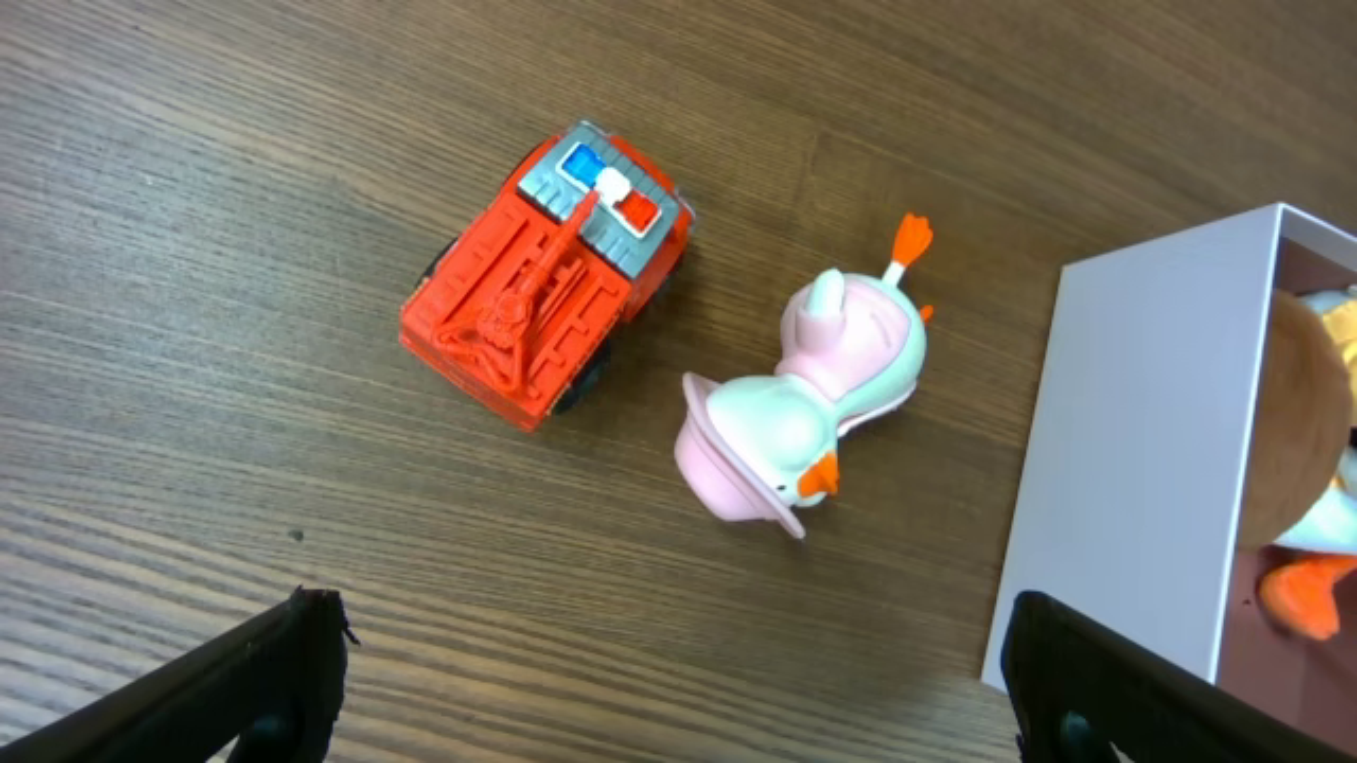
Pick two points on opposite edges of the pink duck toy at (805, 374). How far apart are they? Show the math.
Physical size ≈ 12.7 cm
Edges: (706, 505), (924, 219)
Size in the image = √((924 − 706)² + (505 − 219)²) = 360 px
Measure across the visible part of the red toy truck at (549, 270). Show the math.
Physical size ≈ 4.7 cm
Edges: (477, 216), (619, 323)
Size in the image = √((619 − 477)² + (323 − 216)²) = 178 px
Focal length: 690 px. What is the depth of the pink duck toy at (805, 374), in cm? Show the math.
Depth = focal length × physical size ÷ size in the image = 690 × 12.7 ÷ 360 = 24.3 cm
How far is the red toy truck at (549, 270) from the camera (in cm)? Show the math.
Depth = focal length × physical size ÷ size in the image = 690 × 4.7 ÷ 178 = 18.2 cm
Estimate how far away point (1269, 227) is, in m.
0.231
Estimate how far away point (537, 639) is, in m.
0.239
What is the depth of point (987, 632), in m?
0.289
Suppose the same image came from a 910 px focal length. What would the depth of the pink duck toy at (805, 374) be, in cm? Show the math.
Depth = focal length × physical size ÷ size in the image = 910 × 12.7 ÷ 360 = 32.1 cm
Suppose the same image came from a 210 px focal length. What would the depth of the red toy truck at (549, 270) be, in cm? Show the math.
Depth = focal length × physical size ÷ size in the image = 210 × 4.7 ÷ 178 = 5.5 cm
